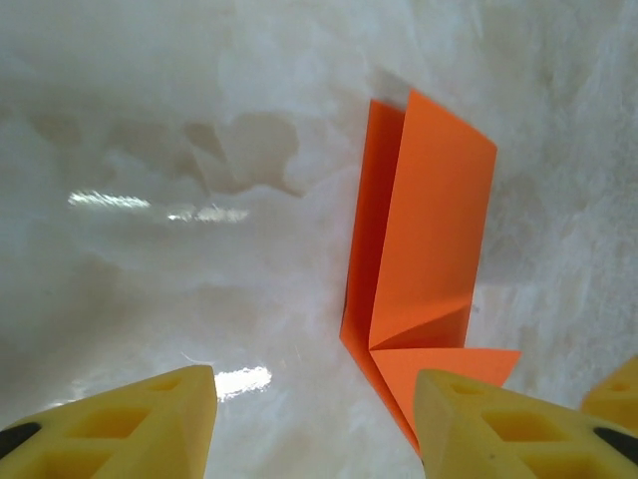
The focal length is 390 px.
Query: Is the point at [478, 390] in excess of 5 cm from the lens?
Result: Yes.
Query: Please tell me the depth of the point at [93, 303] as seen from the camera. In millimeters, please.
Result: About 104 mm.
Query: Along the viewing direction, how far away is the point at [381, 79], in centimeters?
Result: About 15.6 cm.
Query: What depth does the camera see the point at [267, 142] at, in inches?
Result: About 5.1 in.
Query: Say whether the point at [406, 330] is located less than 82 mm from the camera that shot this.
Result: No.
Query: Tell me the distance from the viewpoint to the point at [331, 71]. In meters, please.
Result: About 0.141 m.
